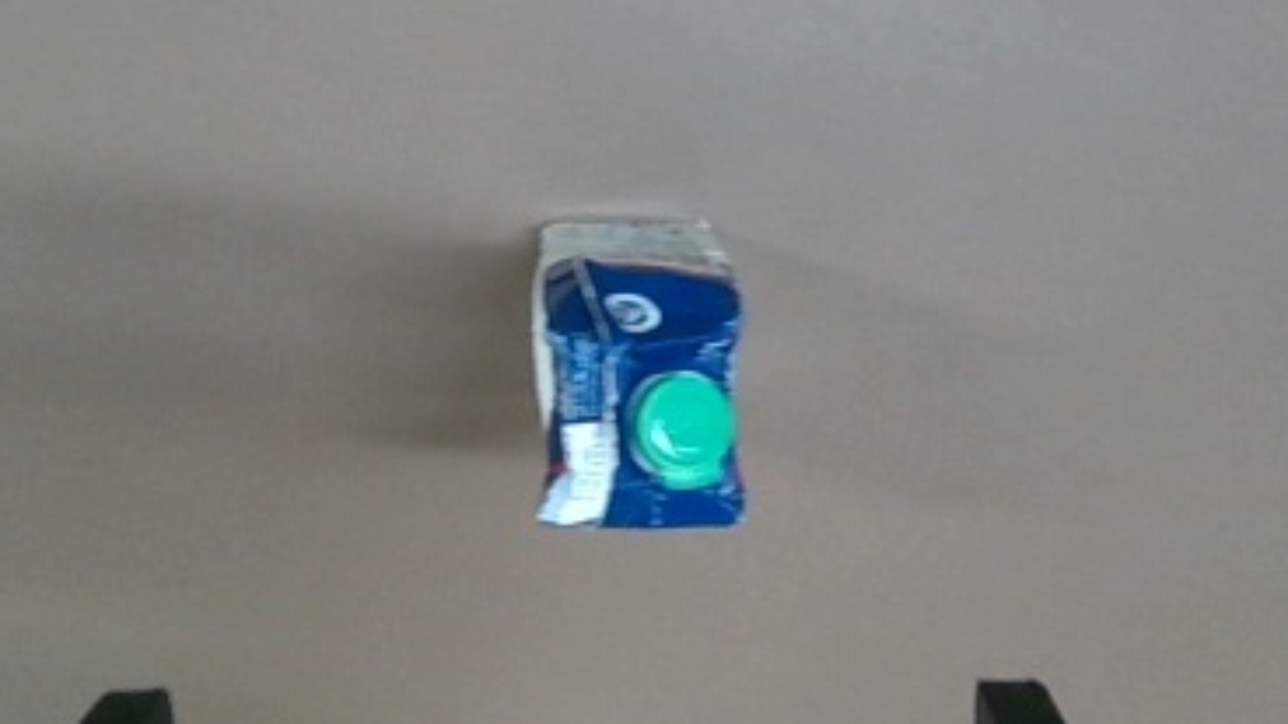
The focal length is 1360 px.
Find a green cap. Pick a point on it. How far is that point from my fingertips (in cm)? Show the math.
Where the fingertips would meet: pixel (576, 708), depth: about 16.4 cm
Green cap: pixel (684, 417), depth: about 42.5 cm
Ahead = object depth - fingertip depth = 42.5 - 16.4 = 26.1 cm
Right of the fingertips: about 1.7 cm
Down from the fingertips: about 0.4 cm
Distance = sqrt(ahead^2 + right^2 + down^2) = sqrt(26.1^2 + 1.7^2 + 0.4^2) = 26.2 cm
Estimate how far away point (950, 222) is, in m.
0.62
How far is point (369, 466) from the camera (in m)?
0.62
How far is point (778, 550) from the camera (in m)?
0.64
